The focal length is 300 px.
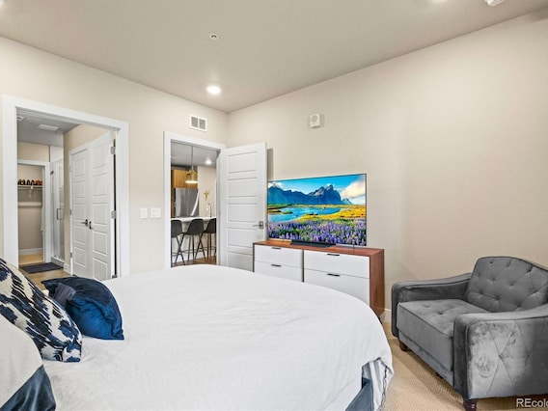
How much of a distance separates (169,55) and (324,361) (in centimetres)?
304

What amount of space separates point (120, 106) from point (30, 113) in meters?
0.86

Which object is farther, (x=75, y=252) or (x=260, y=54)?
(x=75, y=252)

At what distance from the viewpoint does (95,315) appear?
4.07 ft

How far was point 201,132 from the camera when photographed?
4.30m

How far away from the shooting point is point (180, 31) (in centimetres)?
258

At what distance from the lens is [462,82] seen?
9.05 feet

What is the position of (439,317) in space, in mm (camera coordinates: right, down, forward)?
(1165, 793, 2123)

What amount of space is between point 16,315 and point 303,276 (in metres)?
2.68

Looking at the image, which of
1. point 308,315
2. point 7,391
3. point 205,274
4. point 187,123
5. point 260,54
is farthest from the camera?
point 187,123

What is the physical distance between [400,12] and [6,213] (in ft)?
12.2

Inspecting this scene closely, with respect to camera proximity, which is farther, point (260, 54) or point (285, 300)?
point (260, 54)

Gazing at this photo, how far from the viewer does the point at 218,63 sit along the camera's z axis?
315 centimetres

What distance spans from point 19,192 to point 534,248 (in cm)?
914

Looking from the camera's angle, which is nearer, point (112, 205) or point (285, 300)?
point (285, 300)

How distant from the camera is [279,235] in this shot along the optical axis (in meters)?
3.85

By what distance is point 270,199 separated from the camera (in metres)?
3.97

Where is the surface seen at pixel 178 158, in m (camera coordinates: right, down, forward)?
(-2.49, -1.21, 7.70)

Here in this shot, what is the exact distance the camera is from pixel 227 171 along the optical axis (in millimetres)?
4366

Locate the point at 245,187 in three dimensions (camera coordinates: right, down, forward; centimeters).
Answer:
(-40, -25, 416)

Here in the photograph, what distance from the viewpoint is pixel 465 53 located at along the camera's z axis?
2736mm

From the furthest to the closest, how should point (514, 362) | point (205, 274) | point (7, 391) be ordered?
point (205, 274) > point (514, 362) > point (7, 391)

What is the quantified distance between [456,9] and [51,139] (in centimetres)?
697
